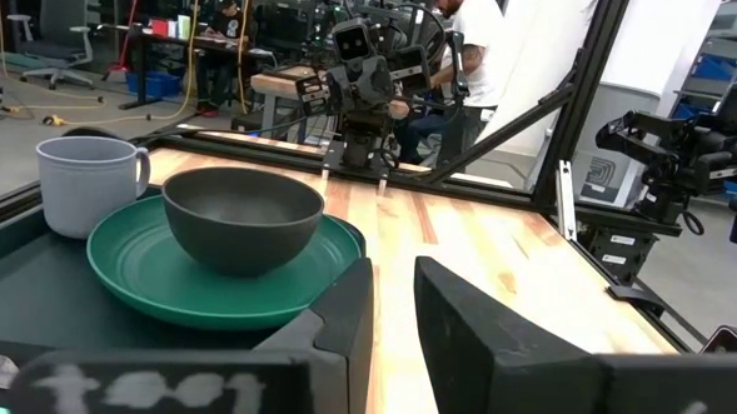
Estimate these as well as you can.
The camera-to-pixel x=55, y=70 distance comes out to 4.17 metres.
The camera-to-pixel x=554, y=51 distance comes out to 2.58 metres.
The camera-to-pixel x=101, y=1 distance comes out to 4.27 metres.
